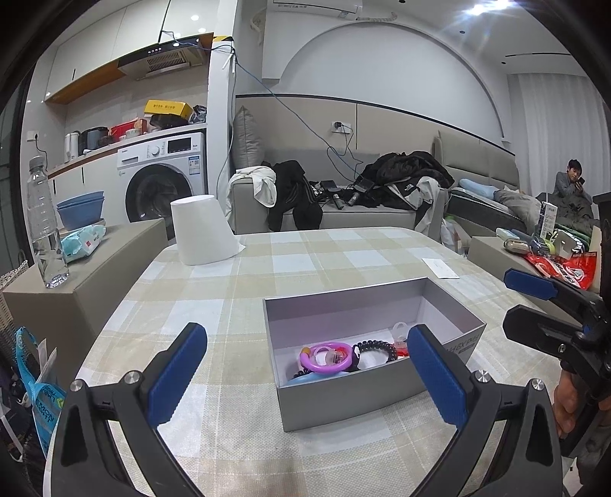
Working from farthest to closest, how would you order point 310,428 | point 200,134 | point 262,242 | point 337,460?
point 200,134
point 262,242
point 310,428
point 337,460

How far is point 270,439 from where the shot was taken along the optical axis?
138 millimetres

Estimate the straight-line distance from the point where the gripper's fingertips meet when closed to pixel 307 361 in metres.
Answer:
0.075

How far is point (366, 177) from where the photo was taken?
158.4 centimetres

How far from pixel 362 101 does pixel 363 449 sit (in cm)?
221.5

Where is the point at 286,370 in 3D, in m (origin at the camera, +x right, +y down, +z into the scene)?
(-0.018, 0.101, 0.203)

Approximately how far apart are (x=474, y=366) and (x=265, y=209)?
1104mm

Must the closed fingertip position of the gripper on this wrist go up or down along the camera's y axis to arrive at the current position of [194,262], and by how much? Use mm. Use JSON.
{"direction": "up", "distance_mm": 33}

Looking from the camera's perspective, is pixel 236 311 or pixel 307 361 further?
pixel 236 311

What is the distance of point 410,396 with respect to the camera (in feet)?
0.557

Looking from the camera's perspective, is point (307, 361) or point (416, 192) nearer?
point (307, 361)

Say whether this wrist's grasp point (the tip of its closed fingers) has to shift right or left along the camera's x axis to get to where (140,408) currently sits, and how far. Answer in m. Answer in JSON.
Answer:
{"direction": "left", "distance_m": 0.050}

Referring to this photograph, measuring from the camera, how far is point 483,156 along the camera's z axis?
6.421 ft

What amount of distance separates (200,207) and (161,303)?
0.609ft

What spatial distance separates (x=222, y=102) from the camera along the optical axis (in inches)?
42.11

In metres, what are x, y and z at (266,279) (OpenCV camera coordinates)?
(-0.062, 0.028, 0.368)

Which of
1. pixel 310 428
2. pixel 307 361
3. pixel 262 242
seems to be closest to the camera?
pixel 310 428

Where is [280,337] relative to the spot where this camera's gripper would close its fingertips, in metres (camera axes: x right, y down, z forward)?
(-0.024, 0.039, 0.090)

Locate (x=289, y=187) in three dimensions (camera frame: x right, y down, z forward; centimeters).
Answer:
(-9.2, -42.8, 131.5)

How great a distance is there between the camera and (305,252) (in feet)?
1.551

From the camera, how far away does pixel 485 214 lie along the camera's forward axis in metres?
1.512

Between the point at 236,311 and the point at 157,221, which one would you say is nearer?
the point at 236,311

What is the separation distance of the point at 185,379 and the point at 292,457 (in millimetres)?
108

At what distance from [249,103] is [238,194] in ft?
3.290

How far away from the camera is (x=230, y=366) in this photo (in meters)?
0.205

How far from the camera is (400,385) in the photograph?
15.6cm

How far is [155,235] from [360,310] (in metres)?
0.541
